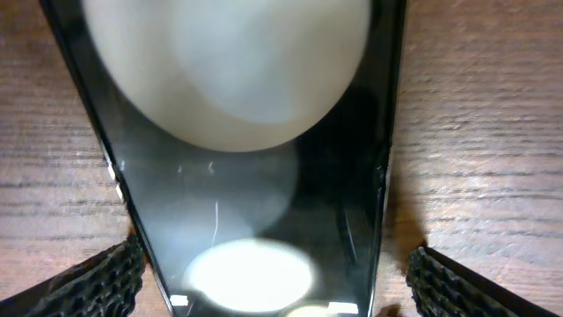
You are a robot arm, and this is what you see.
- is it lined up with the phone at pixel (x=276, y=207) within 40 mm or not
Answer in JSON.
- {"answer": true}
